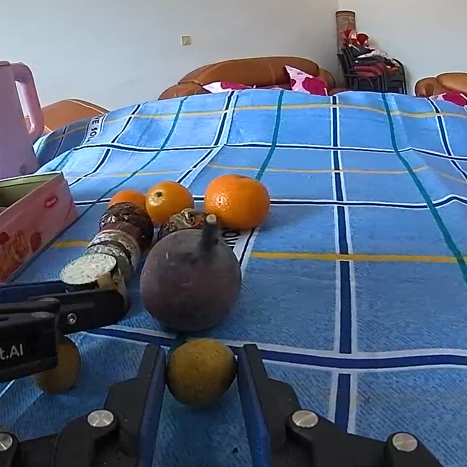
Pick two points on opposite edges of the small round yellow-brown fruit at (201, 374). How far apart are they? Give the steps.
Physical span: about 2.5 cm
Edge pixels: (201, 338), (201, 407)
Span in pixels = 407 - 338 = 69 px
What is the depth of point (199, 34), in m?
2.41
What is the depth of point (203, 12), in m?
2.33
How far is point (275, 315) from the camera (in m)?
0.16
